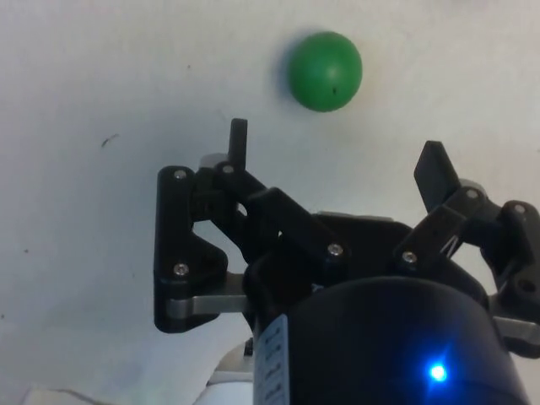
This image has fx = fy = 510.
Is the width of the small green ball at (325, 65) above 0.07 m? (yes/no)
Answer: No
